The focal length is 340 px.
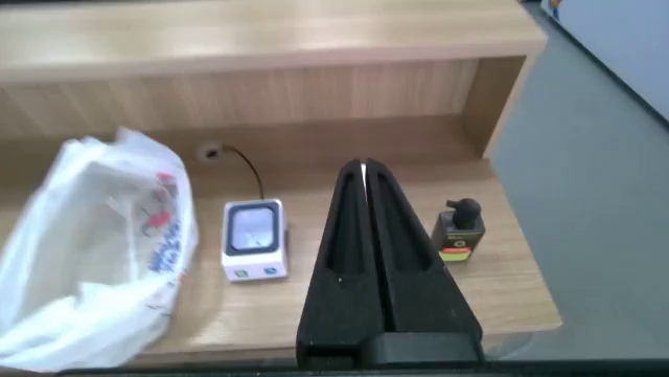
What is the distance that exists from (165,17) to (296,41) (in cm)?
25.3

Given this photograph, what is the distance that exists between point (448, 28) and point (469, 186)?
299 mm

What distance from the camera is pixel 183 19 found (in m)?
0.578

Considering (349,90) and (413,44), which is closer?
(413,44)

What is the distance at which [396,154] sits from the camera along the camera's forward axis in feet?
2.430

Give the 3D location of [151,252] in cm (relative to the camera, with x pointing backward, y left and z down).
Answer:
(-58.6, 31.7, 11.3)

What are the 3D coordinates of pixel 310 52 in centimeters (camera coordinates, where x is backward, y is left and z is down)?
(-50.9, 3.4, -20.3)

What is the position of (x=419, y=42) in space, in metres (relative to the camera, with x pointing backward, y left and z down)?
(-0.520, -0.132, -0.223)

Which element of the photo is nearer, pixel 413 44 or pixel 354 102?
pixel 413 44

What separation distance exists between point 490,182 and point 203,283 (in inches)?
22.42

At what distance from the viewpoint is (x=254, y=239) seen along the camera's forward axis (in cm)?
53.0

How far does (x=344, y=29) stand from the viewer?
0.549m

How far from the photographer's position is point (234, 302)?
54.1cm

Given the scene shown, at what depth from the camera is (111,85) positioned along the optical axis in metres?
0.687

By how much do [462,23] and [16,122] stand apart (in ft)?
3.109

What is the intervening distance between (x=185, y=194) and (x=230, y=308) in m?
0.201

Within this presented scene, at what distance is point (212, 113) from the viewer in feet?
2.486

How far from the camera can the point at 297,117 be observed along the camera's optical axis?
78.3 cm

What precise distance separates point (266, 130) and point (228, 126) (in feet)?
0.293

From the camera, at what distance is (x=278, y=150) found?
2.461ft
